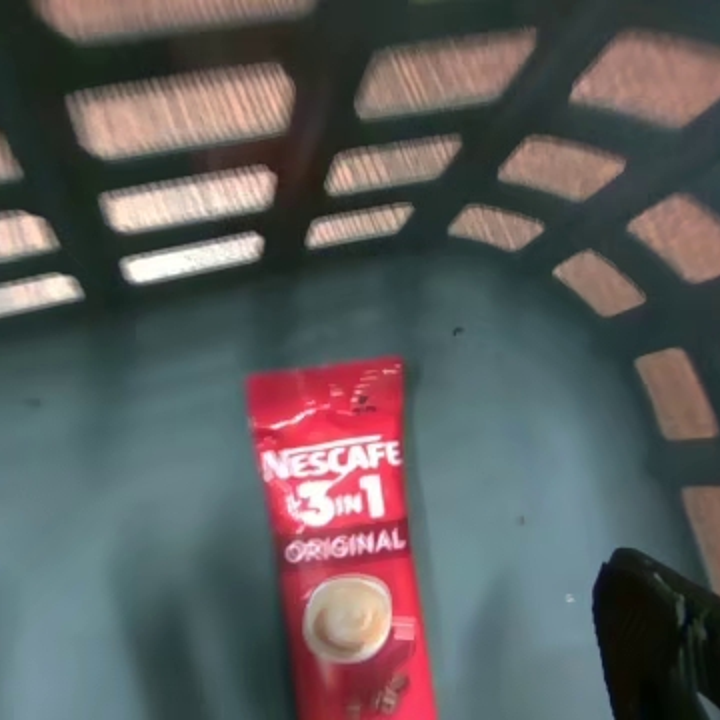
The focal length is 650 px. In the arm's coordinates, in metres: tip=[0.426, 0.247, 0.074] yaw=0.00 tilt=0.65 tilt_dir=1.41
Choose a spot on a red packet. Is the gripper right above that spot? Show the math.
Red packet: pixel (341, 391)
Spot straight below the gripper: (232, 550)
Error right in the picture ≈ 0.024 m
Error up in the picture ≈ 0.037 m
Picture right, in the arm's axes = (cos(yaw), sin(yaw)) = (cos(0.00), sin(0.00)) = (1.000, 0.000)
Picture up, in the arm's axes = (-sin(yaw), cos(yaw)) = (0.000, 1.000)
Move = error right * picture right + error up * picture up = 0.024 * (1.000, 0.000) + 0.037 * (0.000, 1.000) = (0.024, 0.037) m
New position = tip + move = (0.426, 0.247) + (0.024, 0.037) = (0.450, 0.284) m
Distance to move = sqrt(0.024^2 + 0.037^2) = 0.044 m
Lined up (within 0.02 m)? 0.044 >= 0.02, so no
